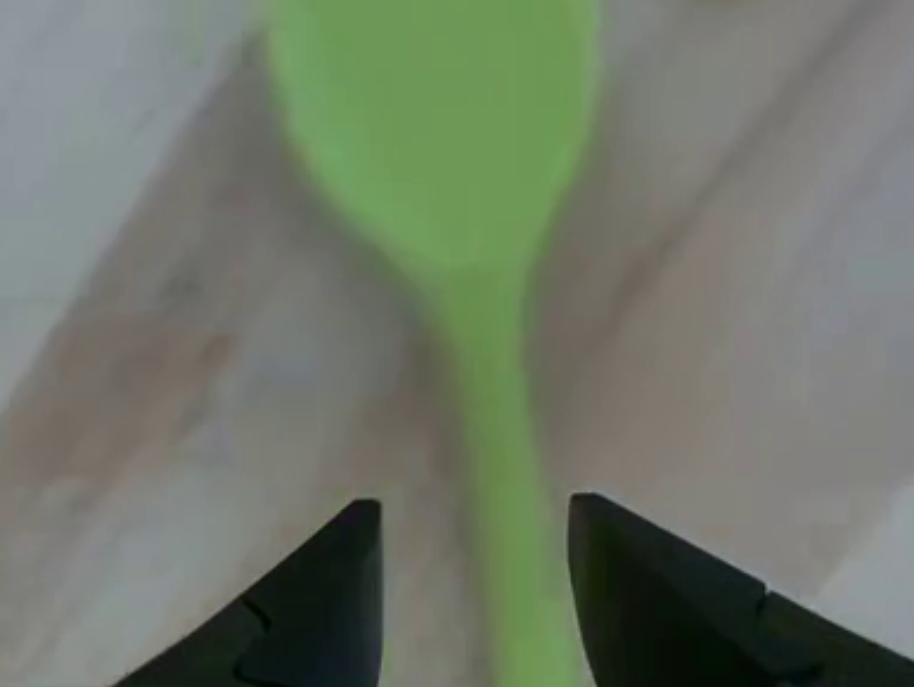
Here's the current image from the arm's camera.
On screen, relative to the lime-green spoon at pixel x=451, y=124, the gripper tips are lower.
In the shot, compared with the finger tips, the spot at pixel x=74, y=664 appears lower.
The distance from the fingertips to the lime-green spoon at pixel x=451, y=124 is 6 centimeters.
